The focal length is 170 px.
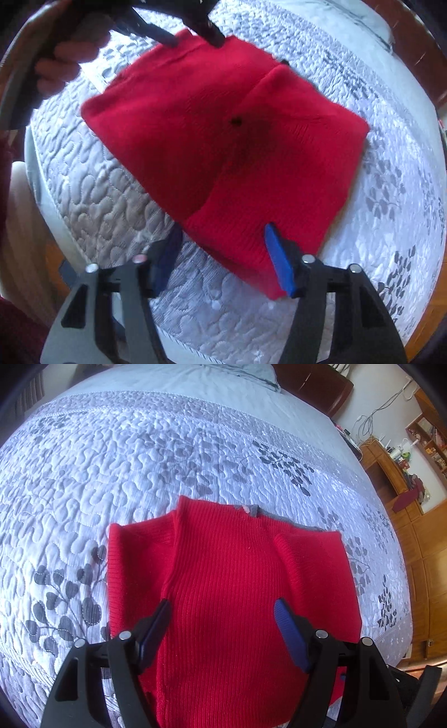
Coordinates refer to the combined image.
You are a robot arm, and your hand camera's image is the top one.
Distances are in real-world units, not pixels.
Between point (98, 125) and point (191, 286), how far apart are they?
0.199 meters

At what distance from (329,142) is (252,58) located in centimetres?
16.6

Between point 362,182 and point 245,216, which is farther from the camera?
point 362,182

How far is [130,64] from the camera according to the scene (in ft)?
0.636

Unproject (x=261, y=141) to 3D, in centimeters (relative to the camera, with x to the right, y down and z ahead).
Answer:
(3.7, -4.3, 16.3)

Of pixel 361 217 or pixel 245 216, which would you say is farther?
pixel 361 217

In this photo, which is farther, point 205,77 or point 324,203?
point 205,77

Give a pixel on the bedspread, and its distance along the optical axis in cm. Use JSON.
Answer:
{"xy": [106, 201], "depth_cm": 15.1}

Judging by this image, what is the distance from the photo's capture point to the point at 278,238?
100 mm

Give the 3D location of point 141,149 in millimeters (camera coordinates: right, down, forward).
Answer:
(-79, -34, 149)

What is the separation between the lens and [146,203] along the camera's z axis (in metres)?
0.155

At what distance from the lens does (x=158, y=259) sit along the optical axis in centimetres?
7.3

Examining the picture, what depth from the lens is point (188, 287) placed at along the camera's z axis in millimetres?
141

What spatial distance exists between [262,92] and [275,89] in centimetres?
2.0

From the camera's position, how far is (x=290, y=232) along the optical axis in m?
0.139

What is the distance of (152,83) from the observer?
174mm

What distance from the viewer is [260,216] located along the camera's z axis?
14.1cm

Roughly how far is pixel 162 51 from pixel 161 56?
0.046 ft
